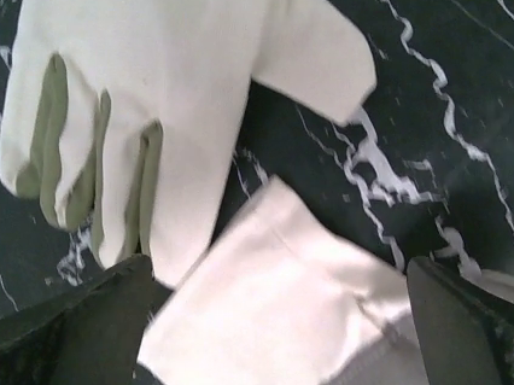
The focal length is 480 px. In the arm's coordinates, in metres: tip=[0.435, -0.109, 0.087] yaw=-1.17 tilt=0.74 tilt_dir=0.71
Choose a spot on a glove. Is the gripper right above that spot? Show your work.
Glove: pixel (152, 13)
Spot straight below the gripper: (324, 222)
Gap right in the picture ≈ -0.077 m
Gap up in the picture ≈ 0.093 m
Picture right, in the arm's axes = (cos(yaw), sin(yaw)) = (cos(-1.17), sin(-1.17)) = (0.390, -0.921)
Picture up, in the arm's axes = (-sin(yaw), cos(yaw)) = (0.921, 0.390)
Move = gap right · picture right + gap up · picture up = -0.077 · (0.390, -0.921) + 0.093 · (0.921, 0.390) = (0.056, 0.107) m
Goal = tip + move = (0.435, -0.109) + (0.056, 0.107) = (0.491, -0.002) m
Distance to move = √(0.056² + 0.107²) = 0.121 m
Lined up (within 0.02 m)? 0.121 ≥ 0.02, so no
